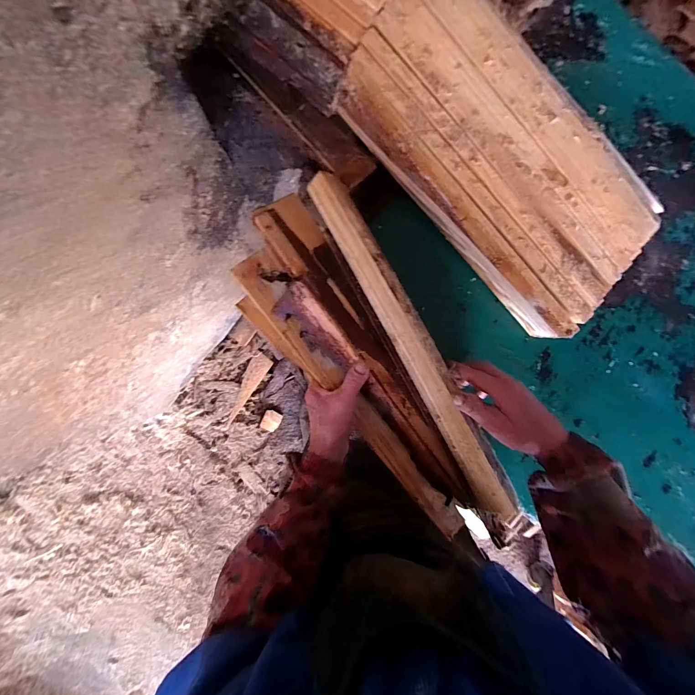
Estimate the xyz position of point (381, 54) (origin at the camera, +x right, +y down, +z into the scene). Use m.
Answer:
(0.039, -0.340, 0.397)

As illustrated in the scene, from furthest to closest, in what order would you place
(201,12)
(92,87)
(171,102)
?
(171,102)
(201,12)
(92,87)

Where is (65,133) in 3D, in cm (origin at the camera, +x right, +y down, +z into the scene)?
(-25.2, -19.2, 30.6)

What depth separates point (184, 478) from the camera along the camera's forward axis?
4.320 feet

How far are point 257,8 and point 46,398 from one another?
2.102ft

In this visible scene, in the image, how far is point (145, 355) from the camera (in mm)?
783

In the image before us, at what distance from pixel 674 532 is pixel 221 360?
4.037 ft

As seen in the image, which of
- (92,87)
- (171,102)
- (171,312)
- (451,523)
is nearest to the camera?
(92,87)

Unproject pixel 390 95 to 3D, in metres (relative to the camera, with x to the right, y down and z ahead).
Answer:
(0.050, -0.296, 0.401)

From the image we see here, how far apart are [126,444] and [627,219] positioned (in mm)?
1590

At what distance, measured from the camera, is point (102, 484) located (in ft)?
4.271

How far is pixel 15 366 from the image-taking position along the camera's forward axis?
1.496ft

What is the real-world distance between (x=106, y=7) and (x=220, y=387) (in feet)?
3.700

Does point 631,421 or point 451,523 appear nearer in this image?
point 451,523

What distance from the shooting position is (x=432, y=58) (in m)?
0.402

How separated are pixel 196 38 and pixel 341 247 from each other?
0.847 feet

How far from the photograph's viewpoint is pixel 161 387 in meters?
1.026

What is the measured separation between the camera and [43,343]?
467 mm

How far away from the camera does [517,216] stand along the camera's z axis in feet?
1.408

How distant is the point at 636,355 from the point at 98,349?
0.889 metres

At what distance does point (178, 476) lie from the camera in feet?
4.319

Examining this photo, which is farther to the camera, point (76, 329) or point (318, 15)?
point (76, 329)

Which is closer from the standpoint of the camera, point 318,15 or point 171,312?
point 318,15
